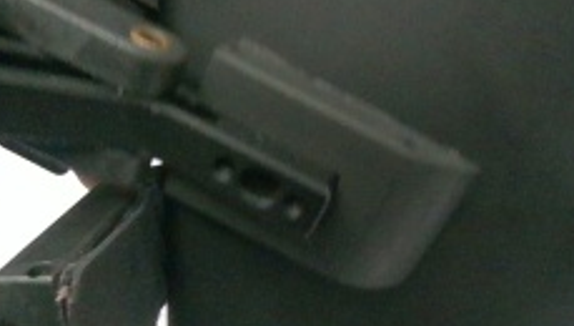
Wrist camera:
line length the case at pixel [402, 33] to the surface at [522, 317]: 0.05 metres
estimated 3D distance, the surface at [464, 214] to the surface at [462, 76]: 0.02 metres
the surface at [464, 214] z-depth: 0.08 metres
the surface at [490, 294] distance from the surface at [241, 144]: 0.05 metres
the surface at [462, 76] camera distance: 0.08 metres
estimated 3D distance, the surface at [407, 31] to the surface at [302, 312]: 0.05 metres
